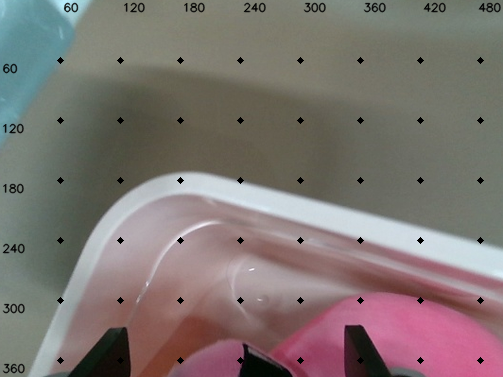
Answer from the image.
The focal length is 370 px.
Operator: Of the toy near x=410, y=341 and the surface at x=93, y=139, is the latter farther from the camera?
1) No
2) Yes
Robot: 2
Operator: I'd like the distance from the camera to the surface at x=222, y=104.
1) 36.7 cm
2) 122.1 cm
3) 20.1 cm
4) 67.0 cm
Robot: 1
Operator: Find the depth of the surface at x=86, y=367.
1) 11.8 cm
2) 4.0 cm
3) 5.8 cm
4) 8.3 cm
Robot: 1
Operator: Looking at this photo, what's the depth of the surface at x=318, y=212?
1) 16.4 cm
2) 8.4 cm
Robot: 1
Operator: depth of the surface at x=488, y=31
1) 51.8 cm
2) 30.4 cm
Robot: 2
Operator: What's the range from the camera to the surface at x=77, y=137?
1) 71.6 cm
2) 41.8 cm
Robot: 2
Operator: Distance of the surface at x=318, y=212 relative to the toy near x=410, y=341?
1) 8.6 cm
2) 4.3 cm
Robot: 1
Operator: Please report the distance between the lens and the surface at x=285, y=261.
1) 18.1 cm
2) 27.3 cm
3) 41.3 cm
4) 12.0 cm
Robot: 2
